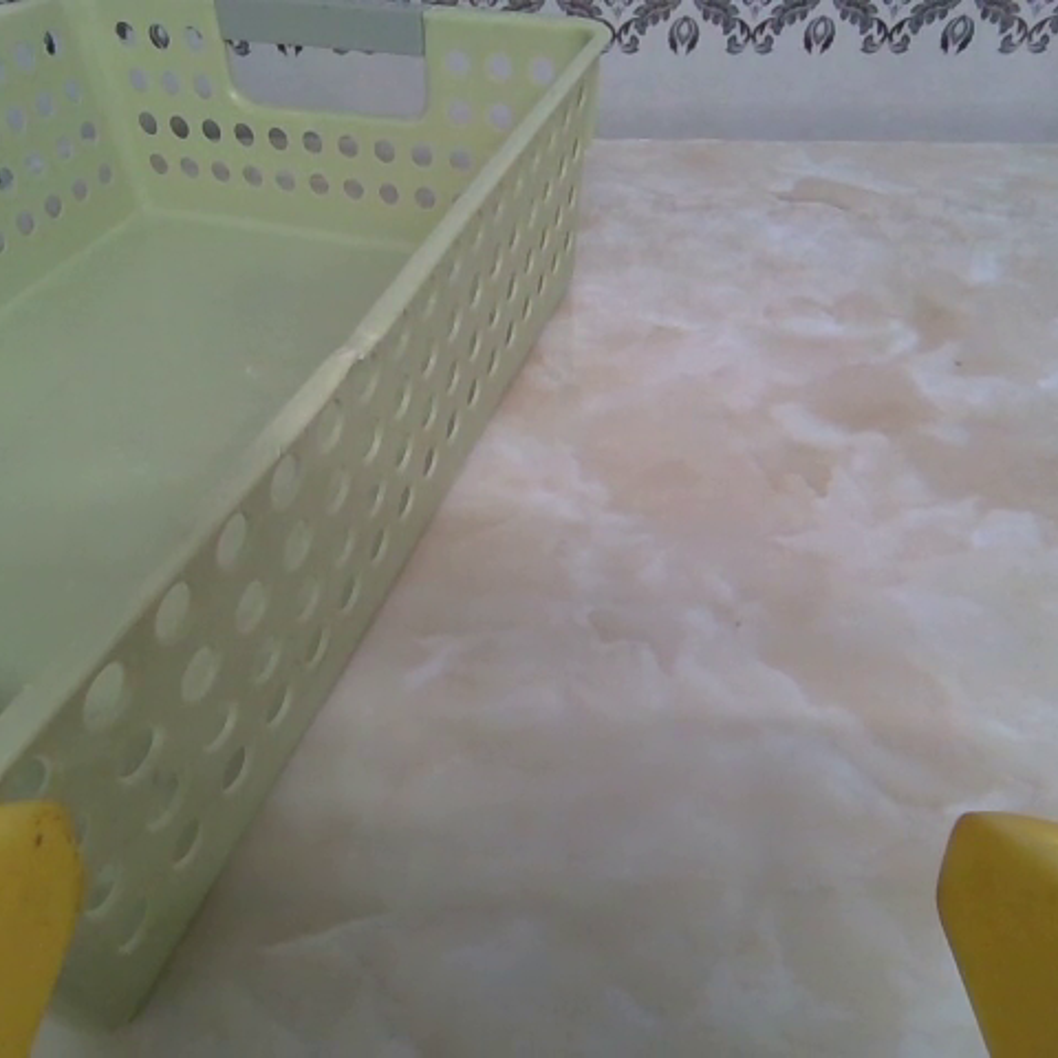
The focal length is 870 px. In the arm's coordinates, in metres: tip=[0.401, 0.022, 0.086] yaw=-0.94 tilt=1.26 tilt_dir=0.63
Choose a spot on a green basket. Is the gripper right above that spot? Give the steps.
Green basket: at (252, 594)
Where the gripper would land: (503, 1054)
Error right in the picture ~ -0.041 m
Error up in the picture ~ 0.047 m
Picture right, in the arm's axes = (cos(yaw), sin(yaw)) = (cos(-0.94), sin(-0.94)) = (0.590, -0.808)
Picture up, in the arm's axes = (-sin(yaw), cos(yaw)) = (0.808, 0.590)
Move = error right * picture right + error up * picture up = -0.041 * (0.590, -0.808) + 0.047 * (0.808, 0.590) = (0.014, 0.061) m
New position = tip + move = (0.401, 0.022) + (0.014, 0.061) = (0.415, 0.083) m
Length of the move = sqrt(0.014**2 + 0.061**2) = 0.063 m
Lined up (within 0.02 m)? 0.063 >= 0.02, so no
